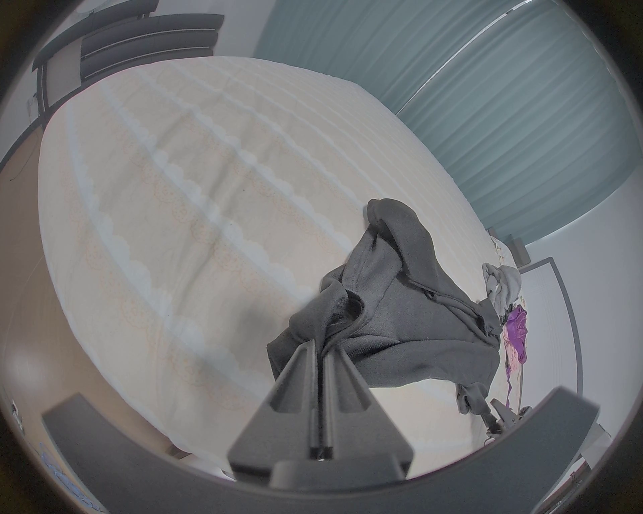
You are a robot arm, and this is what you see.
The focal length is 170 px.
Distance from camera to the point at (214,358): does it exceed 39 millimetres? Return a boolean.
True

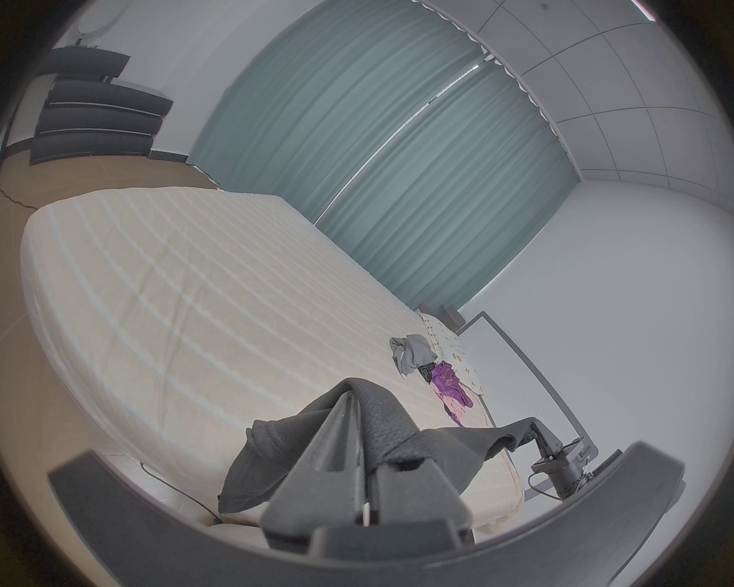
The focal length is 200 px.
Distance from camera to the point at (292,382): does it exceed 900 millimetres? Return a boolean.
False

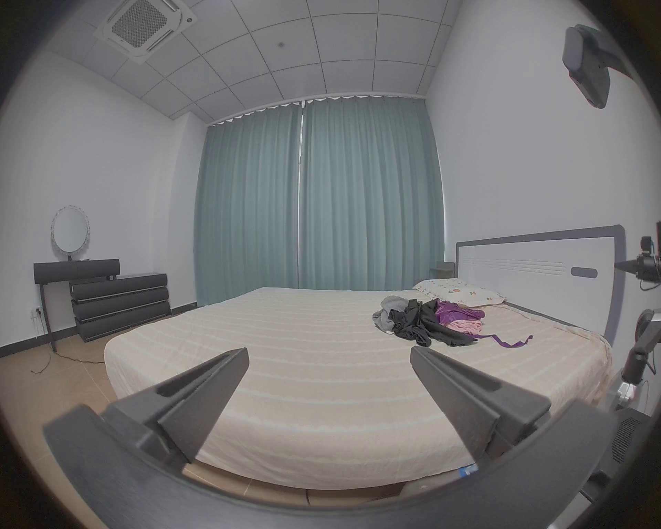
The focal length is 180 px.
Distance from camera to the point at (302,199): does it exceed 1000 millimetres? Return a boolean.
True

